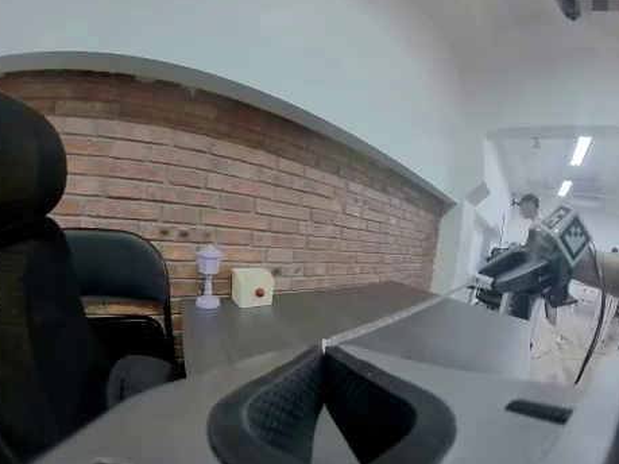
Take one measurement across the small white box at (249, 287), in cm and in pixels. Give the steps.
Physical size ~ 13.2 cm
Endpoints: (232, 287), (273, 287)
Apparent size = 273 - 232 = 41 px
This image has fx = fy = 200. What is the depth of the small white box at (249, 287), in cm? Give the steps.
Depth = focal length * physical size / apparent size = 200 * 13.2 / 41 = 64.4 cm
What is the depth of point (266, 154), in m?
0.710
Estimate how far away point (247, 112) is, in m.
0.639
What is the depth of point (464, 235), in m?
1.638
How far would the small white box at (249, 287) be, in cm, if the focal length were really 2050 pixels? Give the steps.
Depth = focal length * physical size / apparent size = 2050 * 13.2 / 41 = 660.0 cm
